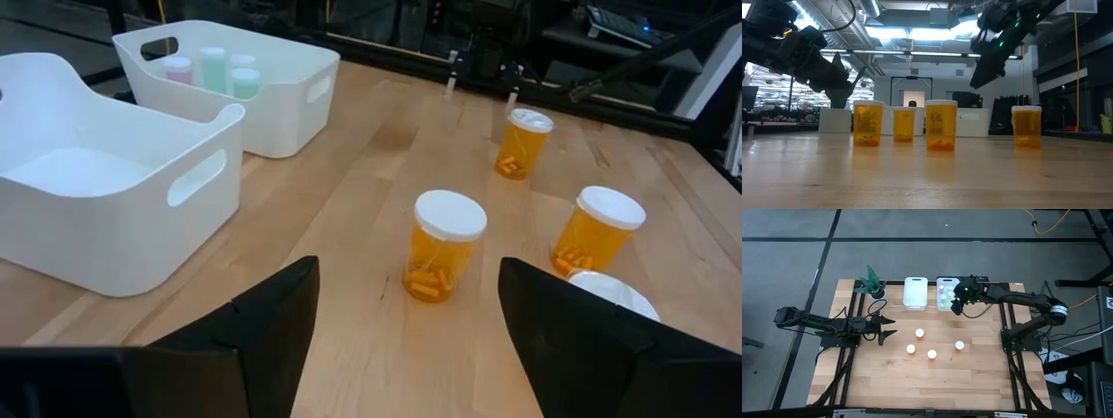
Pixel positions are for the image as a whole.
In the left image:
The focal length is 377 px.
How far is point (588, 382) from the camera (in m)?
0.07
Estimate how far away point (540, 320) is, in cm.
8.2
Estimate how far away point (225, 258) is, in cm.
26.9
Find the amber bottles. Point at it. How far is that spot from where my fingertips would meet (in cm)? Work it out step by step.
Where the fingertips would meet: at (408, 278), depth ≈ 11.0 cm
Amber bottles: at (450, 243), depth ≈ 23.1 cm
Forward = object depth - fingertip depth = 23.1 - 11.0 = 12.1 cm
Right of the fingertips ≈ 3.7 cm
Down from the fingertips ≈ 0.0 cm
Total distance = sqrt(forward^2 + right^2 + down^2) = sqrt(12.1^2 + 3.7^2 + 0.0^2) = 12.7 cm
